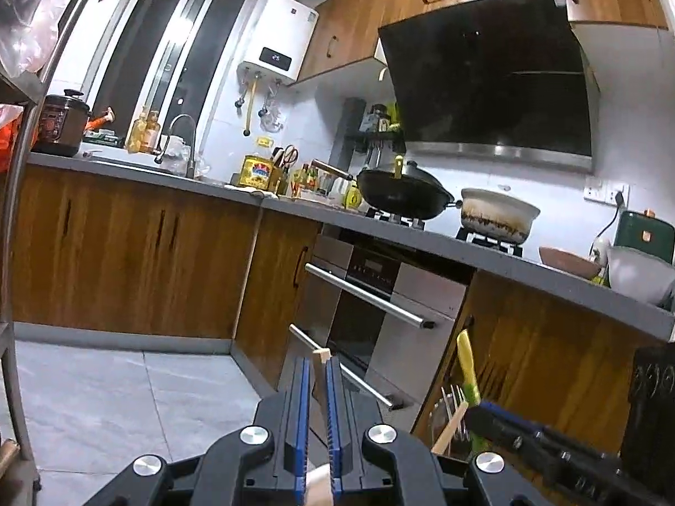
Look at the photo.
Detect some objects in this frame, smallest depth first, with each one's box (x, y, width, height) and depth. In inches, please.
- brown bowl: [539, 247, 63, 33]; 22.9 in
- white cooking pot: [461, 188, 80, 58]; 31.2 in
- stainless steel oven: [279, 236, 187, 206]; 32.4 in
- black electric pressure cooker: [33, 89, 57, 68]; 38.5 in
- black wok: [313, 156, 148, 65]; 41.9 in
- yellow can: [238, 155, 36, 35]; 66.3 in

